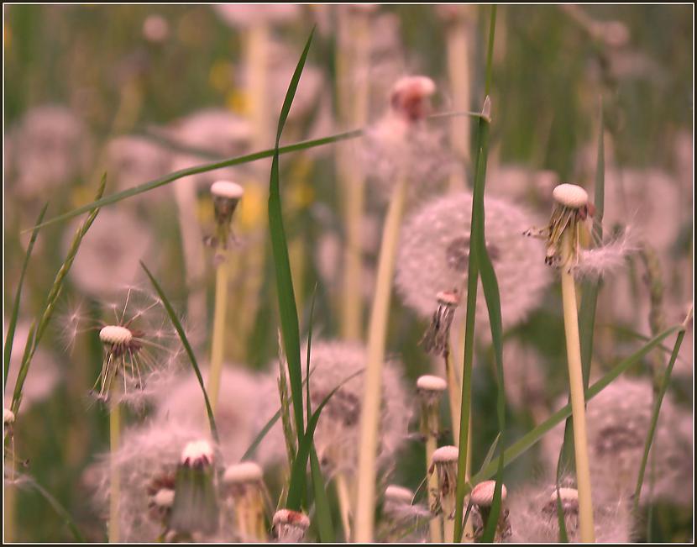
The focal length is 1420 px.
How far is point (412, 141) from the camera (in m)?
0.501
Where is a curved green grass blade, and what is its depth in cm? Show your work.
Location: (53, 301)
Edge pixels: (11, 408), (105, 173)
Apparent size = sqrt((105 - 11)**2 + (408 - 173)**2) = 253 px
Real size ~ 6.7 cm
Distance from the camera = focal length * real size / apparent size = 1420 * 6.7 / 253 = 37.6 cm
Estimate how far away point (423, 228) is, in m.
0.484
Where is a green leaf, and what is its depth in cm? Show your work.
Location: (285, 264)
Edge pixels: (296, 509), (312, 32)
Apparent size = sqrt((312 - 296)**2 + (509 - 32)**2) = 477 px
Real size ~ 12.2 cm
Distance from the camera = focal length * real size / apparent size = 1420 * 12.2 / 477 = 36.3 cm
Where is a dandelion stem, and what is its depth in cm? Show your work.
Location: (376, 368)
Edge pixels: (358, 539), (401, 176)
Apparent size = sqrt((401 - 358)**2 + (539 - 176)**2) = 366 px
Real size ~ 10.4 cm
Distance from the camera = focal length * real size / apparent size = 1420 * 10.4 / 366 = 40.3 cm
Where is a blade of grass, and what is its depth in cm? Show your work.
Location: (217, 165)
Edge pixels: (25, 229), (479, 115)
Apparent size = sqrt((479 - 25)**2 + (229 - 115)**2) = 468 px
Real size ~ 12.2 cm
Distance from the camera = focal length * real size / apparent size = 1420 * 12.2 / 468 = 37.0 cm
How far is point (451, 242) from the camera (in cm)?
47.3
